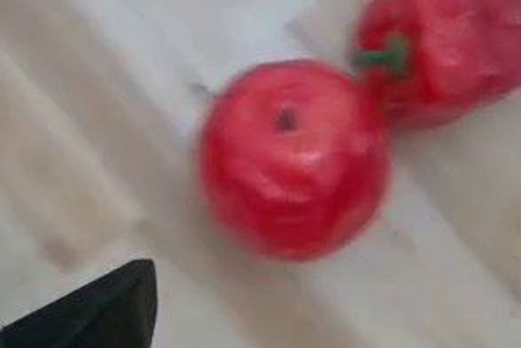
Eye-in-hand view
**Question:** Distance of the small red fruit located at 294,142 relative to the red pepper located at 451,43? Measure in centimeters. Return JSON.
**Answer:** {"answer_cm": 7.9}

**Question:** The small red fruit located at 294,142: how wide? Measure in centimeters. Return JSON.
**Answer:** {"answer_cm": 7.3}

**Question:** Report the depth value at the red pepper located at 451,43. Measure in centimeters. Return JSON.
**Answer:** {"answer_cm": 22.5}

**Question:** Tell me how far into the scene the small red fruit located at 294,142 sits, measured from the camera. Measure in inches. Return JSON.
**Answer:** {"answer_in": 7.8}

